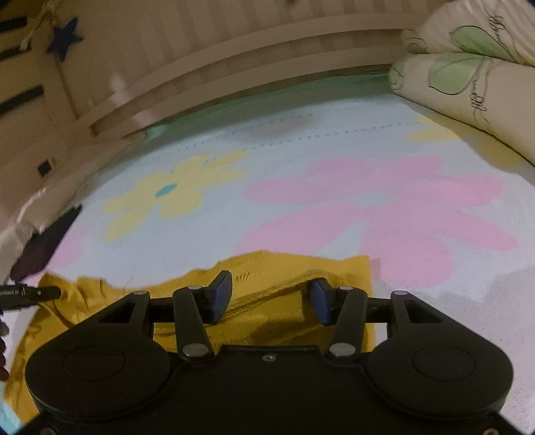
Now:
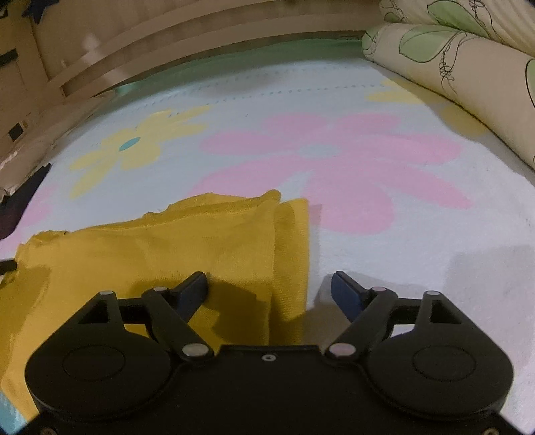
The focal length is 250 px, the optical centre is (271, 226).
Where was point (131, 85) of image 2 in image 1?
[162, 128]
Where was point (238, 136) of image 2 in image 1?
[283, 184]
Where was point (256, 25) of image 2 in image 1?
[283, 64]
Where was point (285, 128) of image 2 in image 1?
[331, 176]
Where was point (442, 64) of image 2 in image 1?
[473, 95]
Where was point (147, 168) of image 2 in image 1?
[188, 217]
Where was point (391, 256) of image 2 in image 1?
[452, 307]
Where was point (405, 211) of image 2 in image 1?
[461, 259]
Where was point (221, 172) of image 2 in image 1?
[271, 224]
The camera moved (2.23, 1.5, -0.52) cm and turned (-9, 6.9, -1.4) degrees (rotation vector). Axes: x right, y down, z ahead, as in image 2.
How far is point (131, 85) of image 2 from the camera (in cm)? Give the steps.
Same point in image 1: (162, 128)
Lens distortion: too large to triangulate
Depth by eye ≈ 70.1 cm
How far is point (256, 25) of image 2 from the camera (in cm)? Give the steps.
Same point in image 1: (283, 64)
Lens distortion: too large to triangulate
Depth by eye ≈ 60.2 cm
